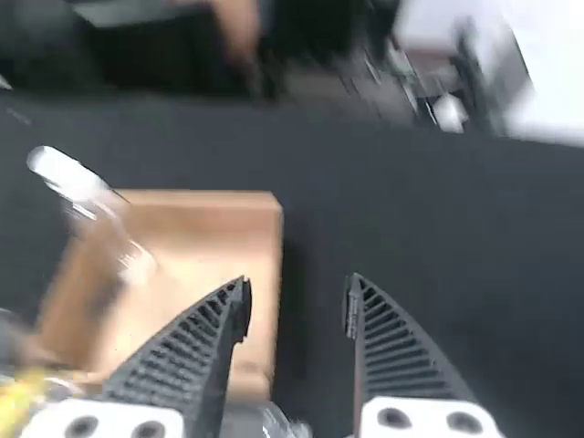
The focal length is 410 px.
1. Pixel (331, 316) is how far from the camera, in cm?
Estimated at 31.8 cm.
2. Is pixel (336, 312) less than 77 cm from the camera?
Yes.
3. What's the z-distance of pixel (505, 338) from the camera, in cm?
I'd estimate 30.9 cm.
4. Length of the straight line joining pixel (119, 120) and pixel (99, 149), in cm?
approx 3.9 cm
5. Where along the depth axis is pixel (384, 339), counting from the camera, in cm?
Depth: 9.9 cm.
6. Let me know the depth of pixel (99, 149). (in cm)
Somewhere near 40.9 cm.
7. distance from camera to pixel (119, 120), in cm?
42.7 cm or so.
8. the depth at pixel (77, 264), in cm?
34.3 cm from the camera.
